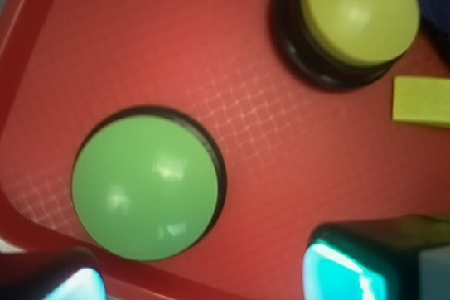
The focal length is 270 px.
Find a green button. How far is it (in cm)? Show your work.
Pixel: (147, 187)
Edge pixels: (72, 187), (219, 187)
Apparent size = 219 − 72 = 147 px
Real size ≈ 6.9 cm
Distance from the camera = focal length × real size / apparent size = 270 × 6.9 / 147 = 12.7 cm
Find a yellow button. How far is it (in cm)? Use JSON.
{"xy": [360, 9], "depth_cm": 13.2}
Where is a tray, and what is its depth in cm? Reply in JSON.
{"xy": [93, 42], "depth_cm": 15.3}
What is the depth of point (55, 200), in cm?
15.5
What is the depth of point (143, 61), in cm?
15.6
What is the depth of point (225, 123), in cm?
16.3
